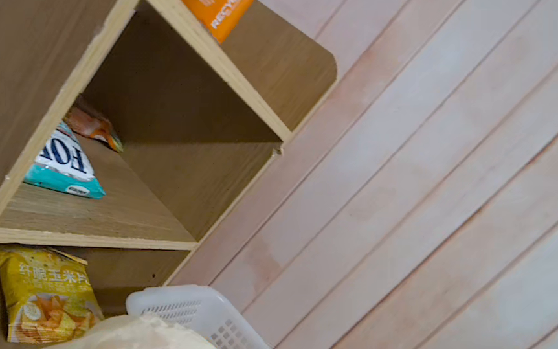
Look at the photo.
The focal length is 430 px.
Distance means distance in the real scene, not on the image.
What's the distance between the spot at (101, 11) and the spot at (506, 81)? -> approx. 23.6 inches
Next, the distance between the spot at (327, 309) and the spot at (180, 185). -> approx. 11.8 inches
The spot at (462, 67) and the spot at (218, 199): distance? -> approx. 15.1 inches
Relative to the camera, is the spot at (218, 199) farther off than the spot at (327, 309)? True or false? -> false
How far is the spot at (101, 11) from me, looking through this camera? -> approx. 7.6 inches
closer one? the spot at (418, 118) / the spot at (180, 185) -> the spot at (180, 185)
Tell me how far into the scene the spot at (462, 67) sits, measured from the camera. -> approx. 27.4 inches
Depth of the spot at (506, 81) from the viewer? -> approx. 26.9 inches
